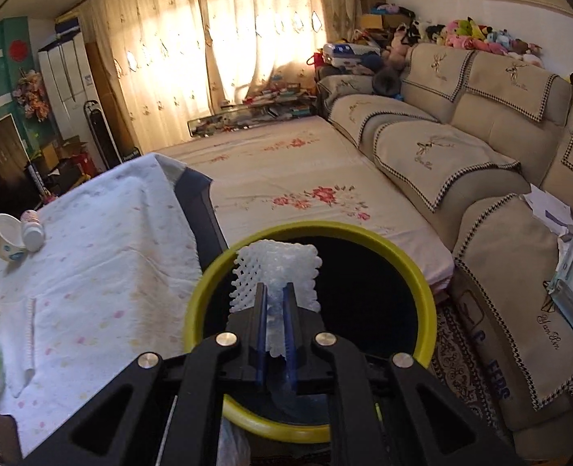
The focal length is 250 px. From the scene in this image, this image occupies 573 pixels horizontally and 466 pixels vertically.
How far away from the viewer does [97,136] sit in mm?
1674

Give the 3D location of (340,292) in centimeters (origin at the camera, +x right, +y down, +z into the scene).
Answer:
(6.9, 7.6, 31.0)

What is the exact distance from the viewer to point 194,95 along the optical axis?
2216 mm

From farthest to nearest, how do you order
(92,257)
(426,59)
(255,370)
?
(426,59), (92,257), (255,370)

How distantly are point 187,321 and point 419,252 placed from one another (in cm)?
84.8

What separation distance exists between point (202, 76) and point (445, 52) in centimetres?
223.4

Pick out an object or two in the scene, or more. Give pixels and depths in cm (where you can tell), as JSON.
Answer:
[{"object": "beige sofa", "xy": [458, 158], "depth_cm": 75.0}, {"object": "yellow-rimmed bin", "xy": [202, 288], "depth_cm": 23.6}, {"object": "white foam net", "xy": [275, 264]}]

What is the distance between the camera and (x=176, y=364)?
0.067 metres

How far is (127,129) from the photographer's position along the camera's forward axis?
7.066 feet

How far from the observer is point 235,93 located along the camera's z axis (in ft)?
7.652

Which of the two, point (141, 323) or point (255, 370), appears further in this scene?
point (141, 323)

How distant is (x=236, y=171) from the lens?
1479mm

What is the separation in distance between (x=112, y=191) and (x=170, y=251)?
15.8cm

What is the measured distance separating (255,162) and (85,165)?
5.373 feet

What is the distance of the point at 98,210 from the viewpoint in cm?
29.9

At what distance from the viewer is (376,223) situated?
0.977m

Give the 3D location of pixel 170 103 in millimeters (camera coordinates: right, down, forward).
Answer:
(-1217, -1387, 2194)

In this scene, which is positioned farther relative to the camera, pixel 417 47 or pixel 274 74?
pixel 274 74
